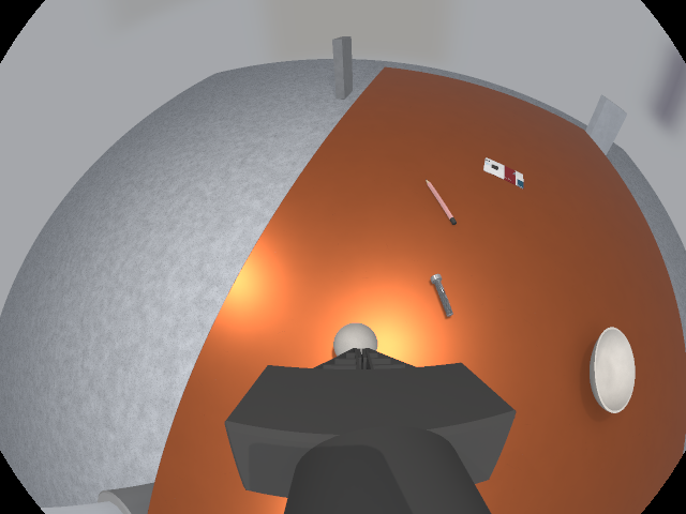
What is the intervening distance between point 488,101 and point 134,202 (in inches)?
89.62

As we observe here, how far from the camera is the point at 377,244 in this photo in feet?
0.967

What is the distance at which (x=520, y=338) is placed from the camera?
0.216m

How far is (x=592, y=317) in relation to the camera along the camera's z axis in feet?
0.696

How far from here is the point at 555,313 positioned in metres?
0.226

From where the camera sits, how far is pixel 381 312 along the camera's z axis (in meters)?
0.248

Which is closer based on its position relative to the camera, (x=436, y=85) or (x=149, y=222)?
(x=436, y=85)

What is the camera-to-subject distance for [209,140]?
1.776 metres

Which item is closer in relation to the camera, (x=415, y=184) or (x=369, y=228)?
(x=369, y=228)

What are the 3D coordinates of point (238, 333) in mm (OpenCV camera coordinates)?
(-112, 82, 239)

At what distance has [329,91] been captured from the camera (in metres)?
2.217

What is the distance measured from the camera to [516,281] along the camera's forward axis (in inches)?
10.08

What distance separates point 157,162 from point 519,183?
8.488ft

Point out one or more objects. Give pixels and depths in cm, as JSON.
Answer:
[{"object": "ball", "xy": [354, 338], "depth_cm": 19.4}, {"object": "bowl", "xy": [599, 358], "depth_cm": 17.6}, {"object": "card", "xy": [504, 172], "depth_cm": 37.5}, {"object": "pencil", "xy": [442, 202], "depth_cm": 32.3}, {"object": "bolt", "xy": [442, 293], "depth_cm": 24.5}]

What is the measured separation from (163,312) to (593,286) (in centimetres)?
142.0

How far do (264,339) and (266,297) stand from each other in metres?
0.049

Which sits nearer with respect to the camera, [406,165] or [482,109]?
[406,165]

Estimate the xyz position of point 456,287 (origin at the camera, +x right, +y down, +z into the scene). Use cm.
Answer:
(12.9, 3.5, 25.8)
